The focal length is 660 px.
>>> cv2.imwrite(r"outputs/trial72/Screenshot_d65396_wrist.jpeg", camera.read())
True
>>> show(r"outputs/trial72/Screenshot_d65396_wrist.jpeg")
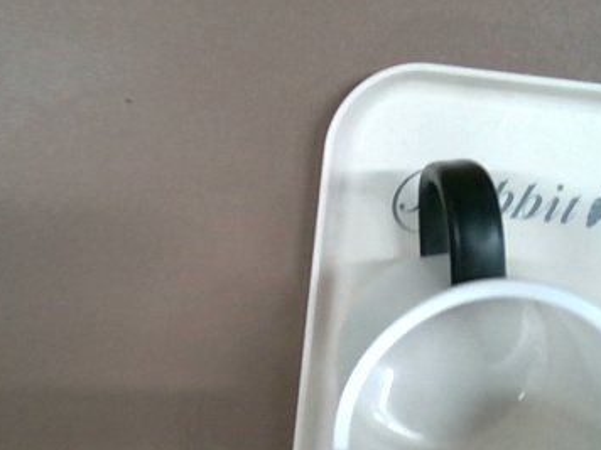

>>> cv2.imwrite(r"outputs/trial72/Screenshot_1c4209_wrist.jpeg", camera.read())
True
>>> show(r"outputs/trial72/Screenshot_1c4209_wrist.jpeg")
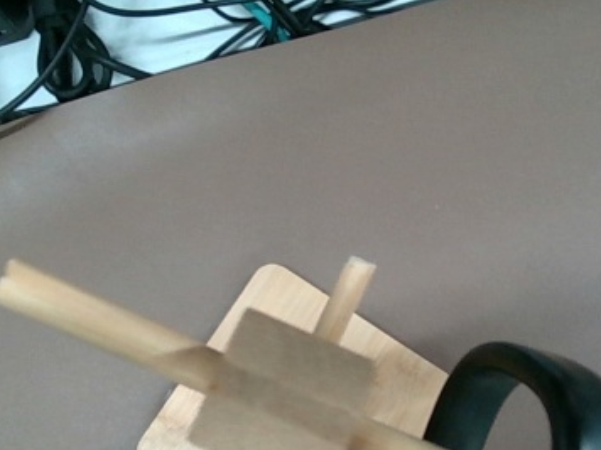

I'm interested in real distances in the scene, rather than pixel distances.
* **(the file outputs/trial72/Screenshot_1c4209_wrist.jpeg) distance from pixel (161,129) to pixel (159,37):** 3 inches
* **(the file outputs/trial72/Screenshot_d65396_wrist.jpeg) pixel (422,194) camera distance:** 9 inches
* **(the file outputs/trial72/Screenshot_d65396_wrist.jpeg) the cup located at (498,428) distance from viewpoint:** 10 inches
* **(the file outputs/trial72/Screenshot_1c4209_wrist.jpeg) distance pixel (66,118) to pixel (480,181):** 12 inches
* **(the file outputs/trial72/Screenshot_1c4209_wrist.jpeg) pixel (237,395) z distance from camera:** 5 inches
